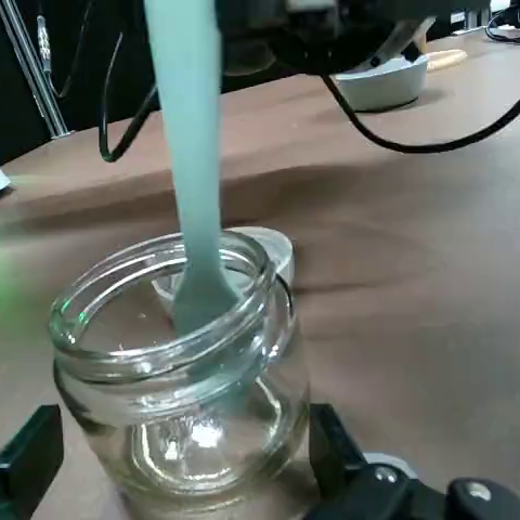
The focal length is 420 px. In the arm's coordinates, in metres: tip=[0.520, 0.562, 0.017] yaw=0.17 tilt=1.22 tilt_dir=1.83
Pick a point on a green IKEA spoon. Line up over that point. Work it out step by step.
Green IKEA spoon: pixel (191, 163)
Spot straight below the gripper: (201, 443)
Gap right in the image ≈ 0.024 m (as if seen from straight overhead; perspective puts the point's pixel left of the landing spot)
Gap up in the image ≈ 0.015 m
Image right, in the arm's axes = (cos(yaw), sin(yaw)) = (cos(0.17), sin(0.17)) = (0.986, 0.169)
Image up, in the arm's axes = (-sin(yaw), cos(yaw)) = (-0.169, 0.986)
Move = gap right × image right + gap up × image up = 0.024 × (0.986, 0.169) + 0.015 × (-0.169, 0.986) = (0.021, 0.019) m
New position = tip + move = (0.520, 0.562) + (0.021, 0.019) = (0.541, 0.581) m
Distance to move = √(0.021² + 0.019²) = 0.028 m
Lined up before the move (within 0.02 m)? 0.028 ≥ 0.02, so no
